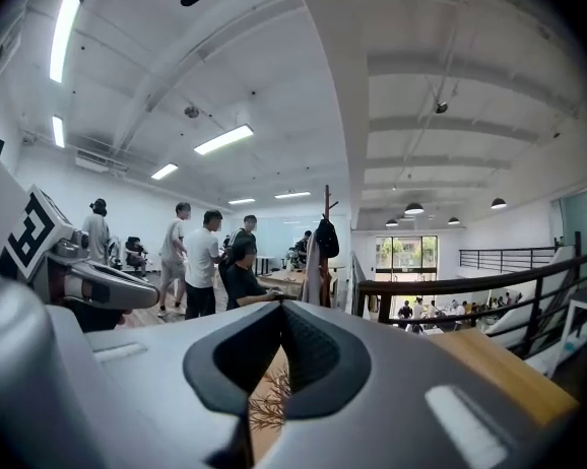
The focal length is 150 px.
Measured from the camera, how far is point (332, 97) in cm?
191.4

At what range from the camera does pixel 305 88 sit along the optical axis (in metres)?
1.755

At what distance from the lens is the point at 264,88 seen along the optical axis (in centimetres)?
172.3

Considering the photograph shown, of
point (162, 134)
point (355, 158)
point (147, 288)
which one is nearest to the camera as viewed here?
point (147, 288)

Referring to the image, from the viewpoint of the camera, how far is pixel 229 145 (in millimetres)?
3084

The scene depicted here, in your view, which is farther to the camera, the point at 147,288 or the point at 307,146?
the point at 307,146

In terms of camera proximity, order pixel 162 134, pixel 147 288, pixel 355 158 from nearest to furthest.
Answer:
pixel 147 288
pixel 355 158
pixel 162 134

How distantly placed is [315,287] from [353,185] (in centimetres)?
165.0

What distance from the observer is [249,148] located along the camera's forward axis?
3.265 metres

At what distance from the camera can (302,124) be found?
100.59 inches

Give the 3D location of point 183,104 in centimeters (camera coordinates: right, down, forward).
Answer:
(-184.0, -220.4, 170.8)

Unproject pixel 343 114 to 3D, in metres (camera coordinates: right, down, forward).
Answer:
(0.359, -0.826, 0.868)

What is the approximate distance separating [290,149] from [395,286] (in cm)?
357.2

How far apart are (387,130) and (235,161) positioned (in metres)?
3.775

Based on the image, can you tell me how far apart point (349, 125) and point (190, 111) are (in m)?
1.827

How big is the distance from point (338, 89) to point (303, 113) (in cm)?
205.0

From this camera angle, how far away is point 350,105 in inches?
30.71

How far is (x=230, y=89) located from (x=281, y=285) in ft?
9.777

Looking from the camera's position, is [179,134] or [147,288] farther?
[179,134]

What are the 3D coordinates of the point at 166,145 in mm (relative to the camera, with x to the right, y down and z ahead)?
(-3074, -2144, 2675)

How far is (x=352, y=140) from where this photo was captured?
45.19 inches

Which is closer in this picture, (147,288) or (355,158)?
(147,288)

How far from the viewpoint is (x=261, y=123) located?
2481 mm
